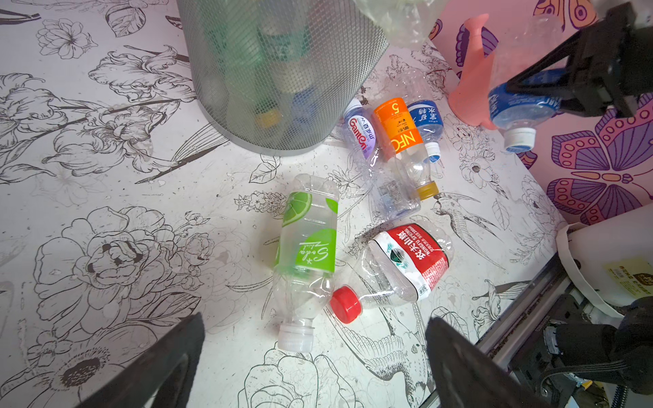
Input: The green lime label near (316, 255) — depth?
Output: Around 22.1 cm.
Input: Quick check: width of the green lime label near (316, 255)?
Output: roughly 3.7 cm
